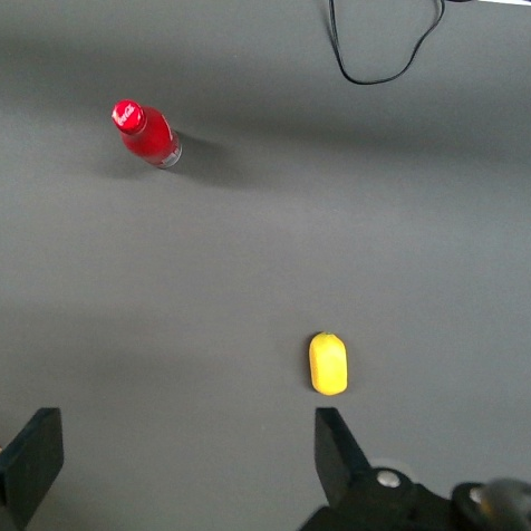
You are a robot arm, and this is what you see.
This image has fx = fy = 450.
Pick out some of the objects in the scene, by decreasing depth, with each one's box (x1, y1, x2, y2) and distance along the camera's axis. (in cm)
- yellow object: [309, 332, 347, 395], 55.2 cm
- red bottle: [112, 99, 182, 168], 40.7 cm

